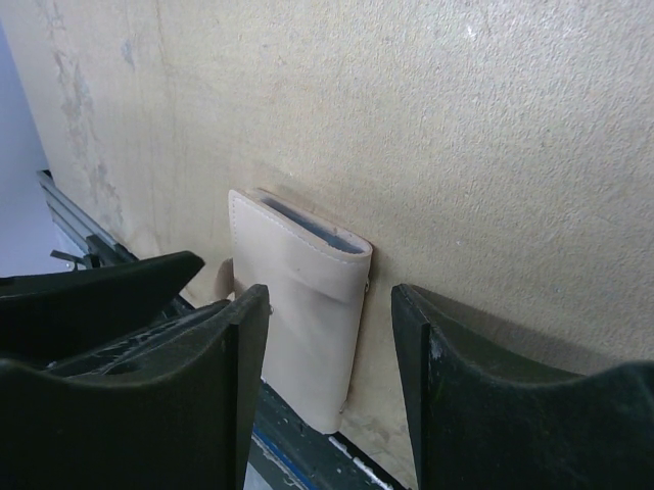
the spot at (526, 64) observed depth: 9.6 centimetres.
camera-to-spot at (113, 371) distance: 7.0 centimetres.
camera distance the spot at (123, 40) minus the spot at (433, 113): 12.7 centimetres.
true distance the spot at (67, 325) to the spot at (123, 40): 17.7 centimetres.
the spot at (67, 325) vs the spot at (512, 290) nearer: The spot at (512, 290).
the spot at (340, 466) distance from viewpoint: 22.7 centimetres.
